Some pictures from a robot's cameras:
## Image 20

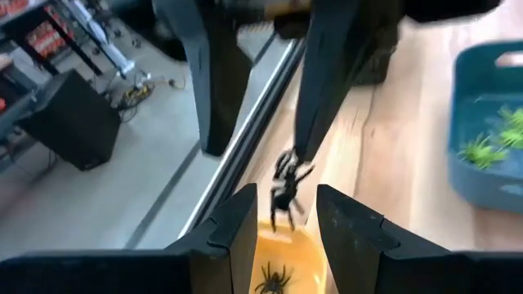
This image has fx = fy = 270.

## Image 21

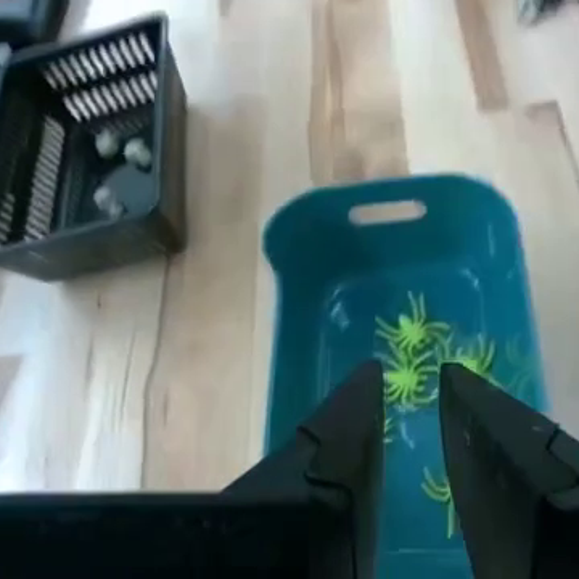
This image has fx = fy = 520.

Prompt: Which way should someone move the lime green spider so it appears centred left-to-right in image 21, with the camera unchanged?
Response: Left

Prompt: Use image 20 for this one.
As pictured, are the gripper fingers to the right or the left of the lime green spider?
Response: Left

